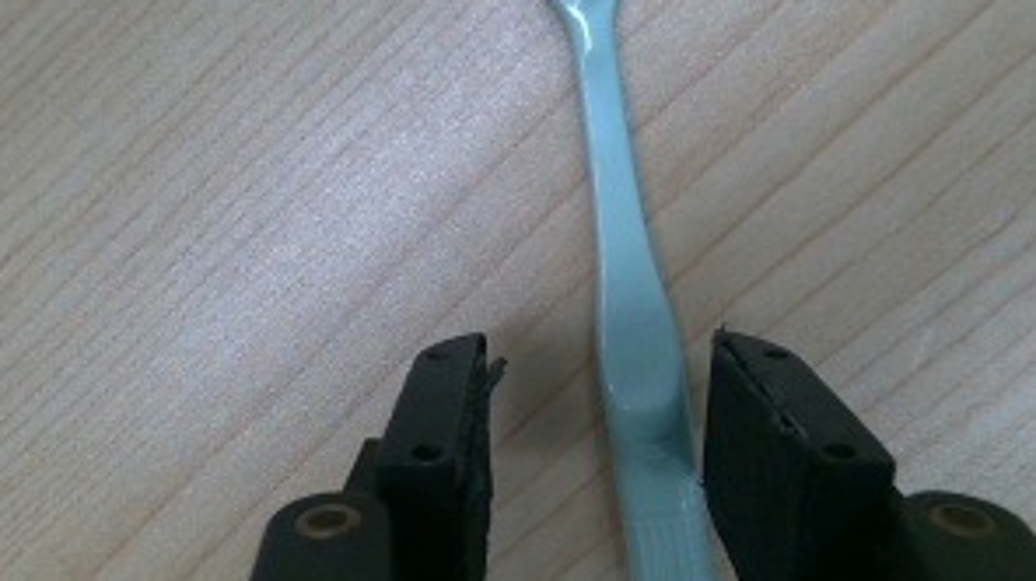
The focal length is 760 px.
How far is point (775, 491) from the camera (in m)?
0.076
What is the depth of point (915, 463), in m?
0.118
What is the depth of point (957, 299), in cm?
11.3
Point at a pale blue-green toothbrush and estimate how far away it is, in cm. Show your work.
Location: (638, 344)
Edge pixels: (600, 358), (680, 347)
Apparent size = √((680 − 600)² + (358 − 347)²) = 81 px
Actual size ≈ 1.2 cm
Depth = focal length × actual size ÷ apparent size = 760 × 1.2 ÷ 81 = 11.3 cm
